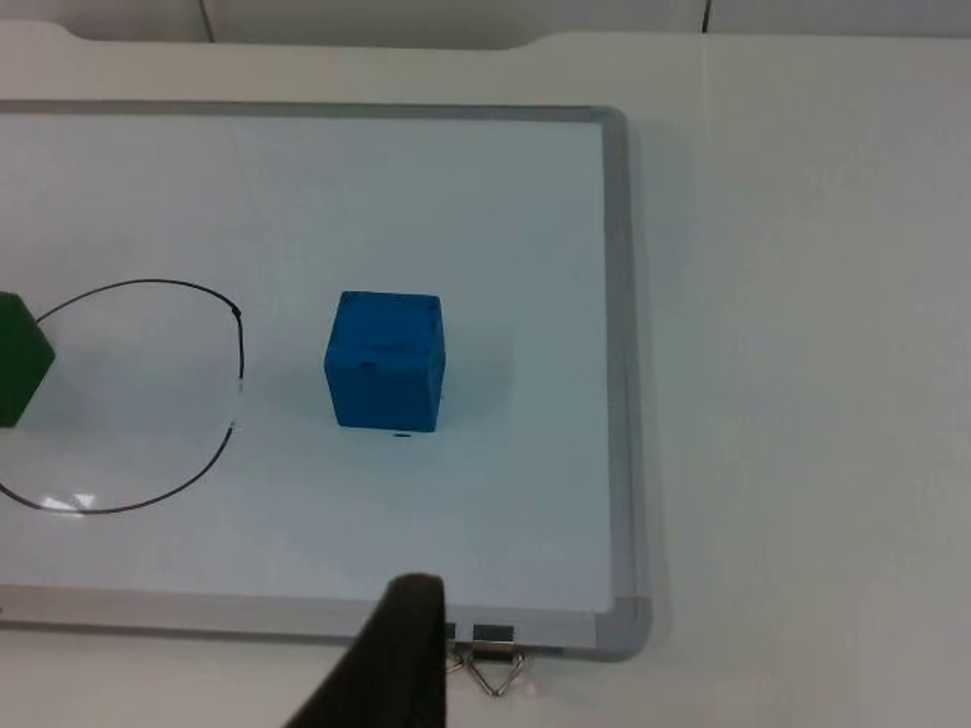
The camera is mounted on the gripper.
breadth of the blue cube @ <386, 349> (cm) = 6.0
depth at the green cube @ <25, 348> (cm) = 46.2
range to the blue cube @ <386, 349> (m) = 0.429
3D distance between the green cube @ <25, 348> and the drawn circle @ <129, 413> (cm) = 5.8
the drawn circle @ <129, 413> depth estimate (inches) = 18.8
